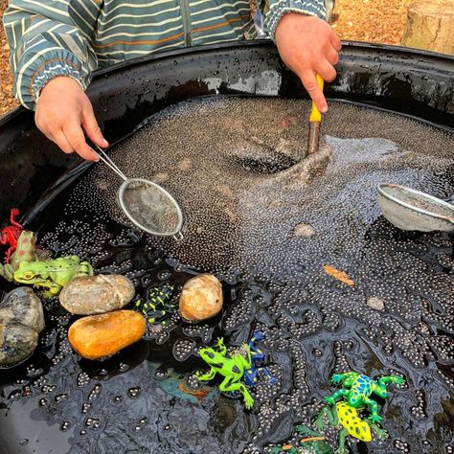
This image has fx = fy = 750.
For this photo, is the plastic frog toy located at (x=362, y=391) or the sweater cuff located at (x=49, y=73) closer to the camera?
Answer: the plastic frog toy
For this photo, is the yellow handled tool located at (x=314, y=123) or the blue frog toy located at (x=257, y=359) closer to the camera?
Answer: the blue frog toy
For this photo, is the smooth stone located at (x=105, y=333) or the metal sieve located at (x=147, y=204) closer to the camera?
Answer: the smooth stone
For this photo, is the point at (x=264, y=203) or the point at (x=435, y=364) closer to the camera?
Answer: the point at (x=435, y=364)
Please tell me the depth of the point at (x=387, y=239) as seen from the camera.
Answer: 842 millimeters
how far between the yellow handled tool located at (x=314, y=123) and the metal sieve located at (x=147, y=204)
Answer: 231 millimeters
